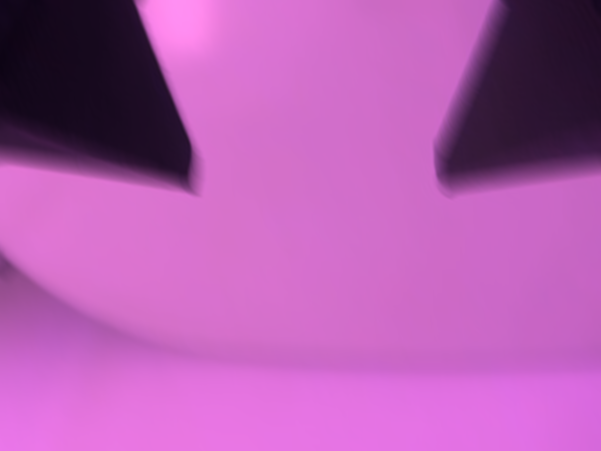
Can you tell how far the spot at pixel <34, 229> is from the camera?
About 53.3 centimeters.

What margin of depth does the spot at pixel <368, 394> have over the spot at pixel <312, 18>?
About 26.3 centimeters.

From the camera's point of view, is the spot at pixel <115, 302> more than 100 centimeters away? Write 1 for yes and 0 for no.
0

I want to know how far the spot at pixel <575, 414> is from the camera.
About 53.4 centimeters.

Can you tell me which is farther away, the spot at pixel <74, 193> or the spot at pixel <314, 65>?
The spot at pixel <74, 193>.

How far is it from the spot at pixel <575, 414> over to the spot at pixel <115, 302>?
About 82.1 centimeters.

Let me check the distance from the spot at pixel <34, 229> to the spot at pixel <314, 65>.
About 47.5 centimeters.

